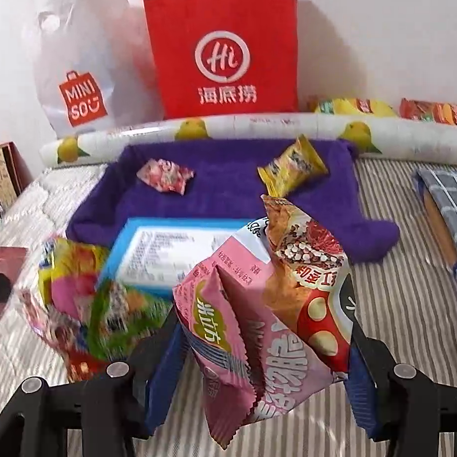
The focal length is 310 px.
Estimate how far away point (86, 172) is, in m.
0.481
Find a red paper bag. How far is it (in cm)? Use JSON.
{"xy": [224, 44], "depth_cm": 38.9}
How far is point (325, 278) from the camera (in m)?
0.090
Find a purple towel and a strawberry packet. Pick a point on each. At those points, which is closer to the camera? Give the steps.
Purple towel: at (226, 187), depth ≈ 40.7 cm
Strawberry packet: at (268, 308), depth ≈ 8.5 cm
Comparison: 8.5 < 40.7
Answer: strawberry packet
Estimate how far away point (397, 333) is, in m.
0.245
